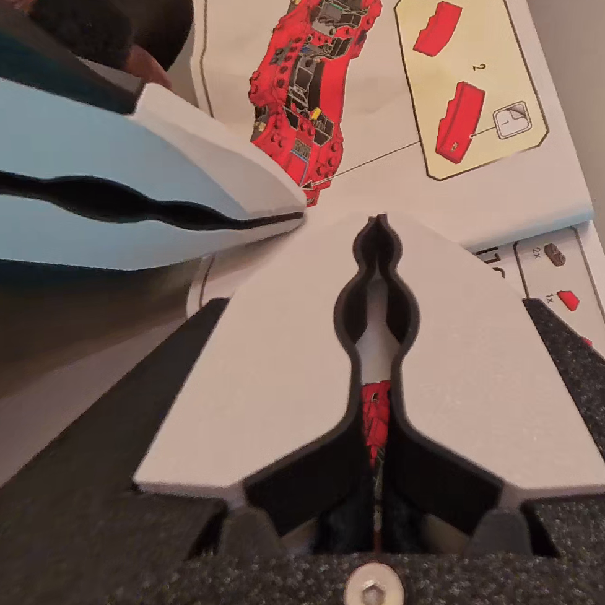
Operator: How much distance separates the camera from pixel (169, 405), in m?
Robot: 0.080 metres from the camera.
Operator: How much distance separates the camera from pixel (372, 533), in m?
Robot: 0.133 metres from the camera.
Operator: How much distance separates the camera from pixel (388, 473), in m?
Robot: 0.133 metres from the camera.
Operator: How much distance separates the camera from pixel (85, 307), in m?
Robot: 0.214 metres from the camera.
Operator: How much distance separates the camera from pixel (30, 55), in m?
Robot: 0.112 metres from the camera.
